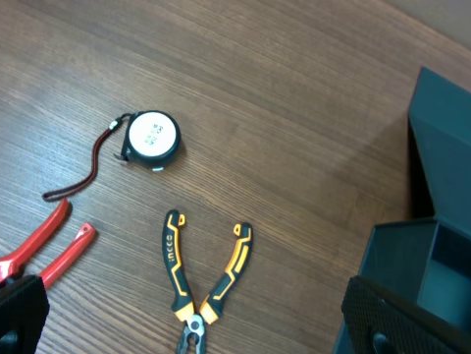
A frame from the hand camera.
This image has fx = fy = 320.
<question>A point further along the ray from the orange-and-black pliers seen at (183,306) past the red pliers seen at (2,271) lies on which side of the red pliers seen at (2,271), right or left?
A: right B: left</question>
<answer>B: left</answer>
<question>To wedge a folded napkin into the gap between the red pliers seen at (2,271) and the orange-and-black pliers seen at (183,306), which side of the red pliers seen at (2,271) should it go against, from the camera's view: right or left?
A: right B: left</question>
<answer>A: right</answer>
